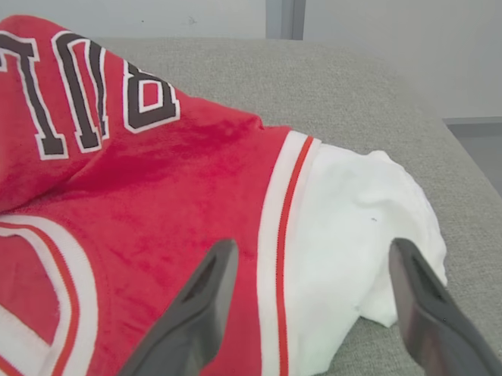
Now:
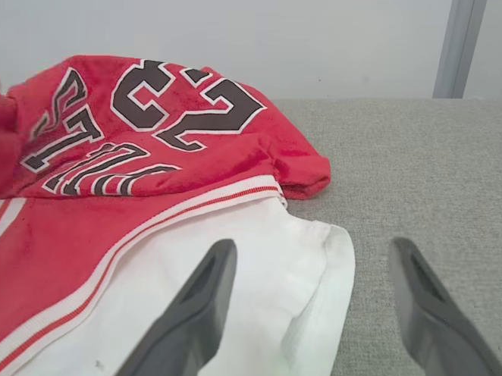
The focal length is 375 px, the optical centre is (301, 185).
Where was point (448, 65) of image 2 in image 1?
[281, 4]
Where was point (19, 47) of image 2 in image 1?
out of view
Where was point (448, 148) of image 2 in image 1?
[242, 74]
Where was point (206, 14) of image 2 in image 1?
out of view
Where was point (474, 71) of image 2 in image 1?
[309, 11]
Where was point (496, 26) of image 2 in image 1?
out of view
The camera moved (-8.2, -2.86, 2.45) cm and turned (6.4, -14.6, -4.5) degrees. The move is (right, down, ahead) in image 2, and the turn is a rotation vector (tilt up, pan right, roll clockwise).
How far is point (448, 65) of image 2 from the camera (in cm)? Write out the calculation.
Same point in image 1: (281, 4)
Lens distortion: small
Corrected for the turn = (281, 4) rotated by (-6.4, 14.6, 4.5) degrees = (389, 53)
Parallax in x = 389 - 448 = -59 px
Pixels from centre = 389 - 301 = 88 px
Depth = (focal length × move right - pixels from centre × move ahead) / parallax = (375 × (-8.2) - 88 × 2.45) / (-59) = (-3075 - 215.6) / (-59) = -3290.6 / (-59) = 55.8 cm
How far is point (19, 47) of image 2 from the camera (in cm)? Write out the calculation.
Same point in image 1: out of view, so can't triangulate
Depth ≈ 50.9 cm
